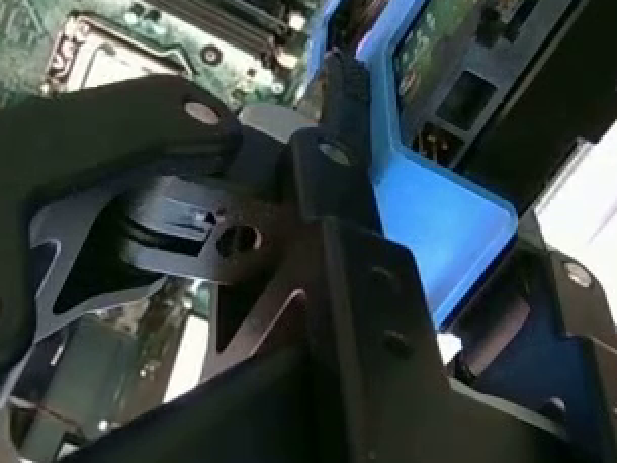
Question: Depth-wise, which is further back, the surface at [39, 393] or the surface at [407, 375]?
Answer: The surface at [39, 393]

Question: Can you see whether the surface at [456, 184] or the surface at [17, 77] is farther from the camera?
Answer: The surface at [17, 77]

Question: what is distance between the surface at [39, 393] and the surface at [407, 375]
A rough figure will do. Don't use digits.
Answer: Three hundred sixty-six millimetres

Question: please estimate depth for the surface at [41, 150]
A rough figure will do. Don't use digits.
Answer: Eighty-nine millimetres

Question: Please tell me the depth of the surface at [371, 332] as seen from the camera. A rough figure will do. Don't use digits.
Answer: Eighty-one millimetres

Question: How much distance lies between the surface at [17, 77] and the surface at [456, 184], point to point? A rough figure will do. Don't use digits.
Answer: Three hundred seventy-two millimetres

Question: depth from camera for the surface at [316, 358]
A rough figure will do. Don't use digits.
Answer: Eighty-one millimetres

